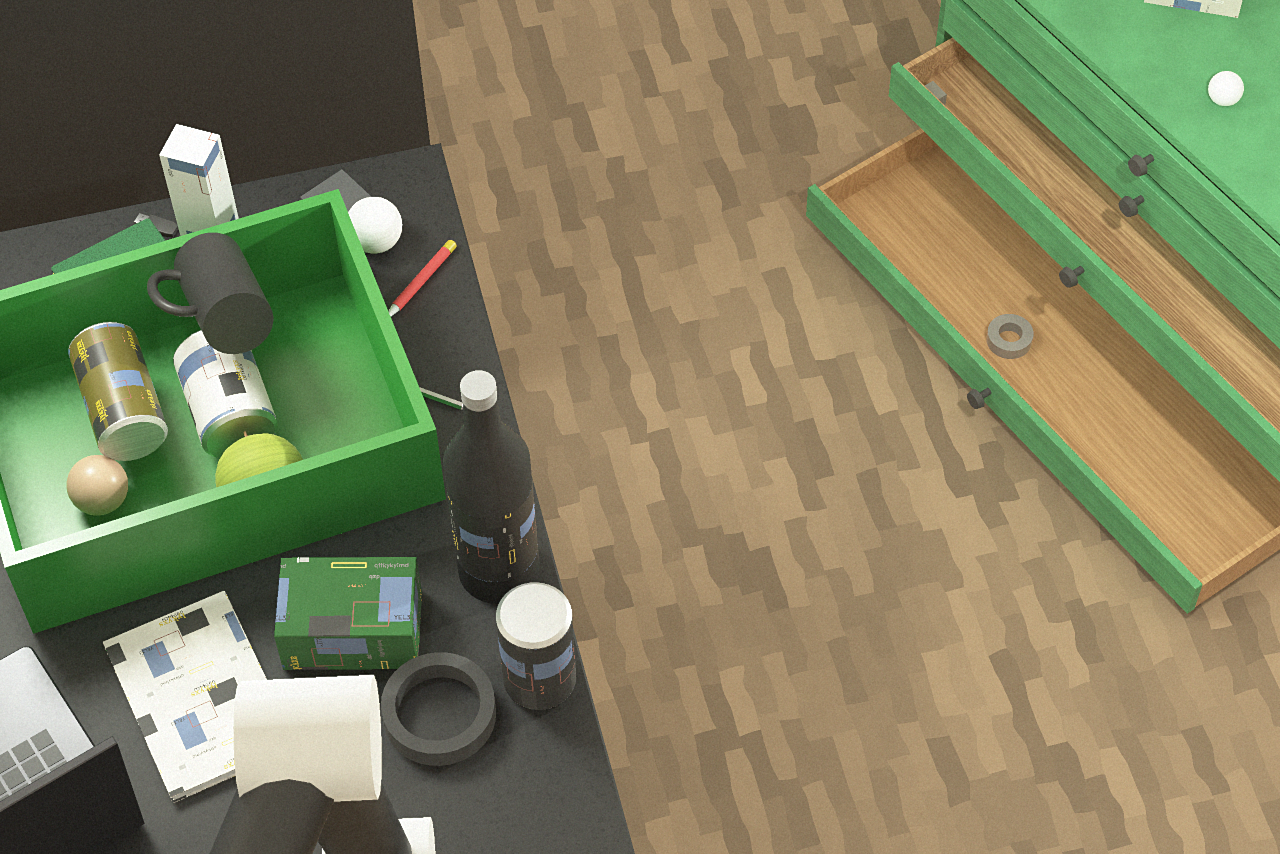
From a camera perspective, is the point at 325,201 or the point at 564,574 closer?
the point at 325,201

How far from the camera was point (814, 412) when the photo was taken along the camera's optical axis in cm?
344.5

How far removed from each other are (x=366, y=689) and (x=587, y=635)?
161.2 cm

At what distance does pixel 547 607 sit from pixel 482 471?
133 mm

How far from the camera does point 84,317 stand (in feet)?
8.195

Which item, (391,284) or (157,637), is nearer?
(157,637)

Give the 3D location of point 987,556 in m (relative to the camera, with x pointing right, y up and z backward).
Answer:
(0.446, -0.166, -3.319)

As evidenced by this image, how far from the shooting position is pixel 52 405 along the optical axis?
2509 millimetres

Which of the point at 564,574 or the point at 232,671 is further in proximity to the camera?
the point at 564,574

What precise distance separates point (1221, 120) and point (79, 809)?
171.1 centimetres

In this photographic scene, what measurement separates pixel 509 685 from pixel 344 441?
12.83 inches

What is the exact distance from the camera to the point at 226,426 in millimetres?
2418

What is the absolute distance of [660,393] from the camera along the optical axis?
346.5 cm

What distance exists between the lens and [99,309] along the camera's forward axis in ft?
8.191

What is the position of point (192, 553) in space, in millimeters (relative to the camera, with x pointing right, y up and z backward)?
(-409, -116, -2363)

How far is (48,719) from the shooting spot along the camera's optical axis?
7.578ft

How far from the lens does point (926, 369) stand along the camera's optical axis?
11.422ft
